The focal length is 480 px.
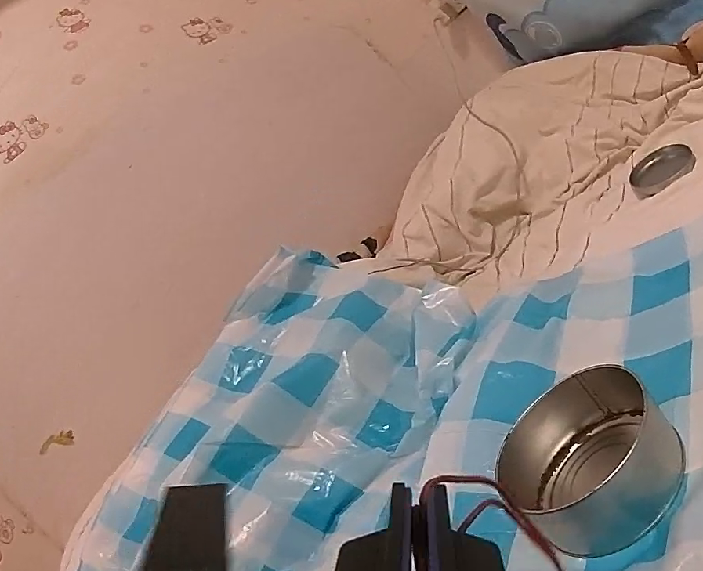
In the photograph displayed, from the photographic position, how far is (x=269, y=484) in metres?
0.44

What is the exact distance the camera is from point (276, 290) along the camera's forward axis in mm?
637

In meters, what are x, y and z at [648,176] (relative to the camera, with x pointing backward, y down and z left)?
(-0.539, -0.163, -0.379)

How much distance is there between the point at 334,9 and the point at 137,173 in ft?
2.52

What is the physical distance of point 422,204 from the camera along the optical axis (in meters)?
0.81

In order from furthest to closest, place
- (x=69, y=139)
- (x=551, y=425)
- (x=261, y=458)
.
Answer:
(x=69, y=139)
(x=261, y=458)
(x=551, y=425)

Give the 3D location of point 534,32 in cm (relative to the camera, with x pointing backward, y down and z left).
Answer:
(-89.5, -57.2, -36.5)

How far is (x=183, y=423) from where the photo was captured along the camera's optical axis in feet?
1.73

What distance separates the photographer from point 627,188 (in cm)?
58.5

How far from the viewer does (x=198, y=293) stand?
2.867ft

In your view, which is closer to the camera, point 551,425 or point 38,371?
point 551,425

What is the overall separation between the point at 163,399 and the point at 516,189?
0.71 metres

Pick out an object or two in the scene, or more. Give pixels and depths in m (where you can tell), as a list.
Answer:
- papered wall [103,170]: 0.867 m
- cord [527,530]
- tin [588,460]: 0.250 m

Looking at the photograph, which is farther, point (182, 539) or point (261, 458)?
point (261, 458)

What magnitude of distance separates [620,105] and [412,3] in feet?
2.10

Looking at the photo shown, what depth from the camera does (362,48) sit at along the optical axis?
4.078 ft

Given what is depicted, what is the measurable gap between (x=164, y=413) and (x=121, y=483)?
0.359 feet

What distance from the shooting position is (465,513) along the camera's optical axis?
292 millimetres
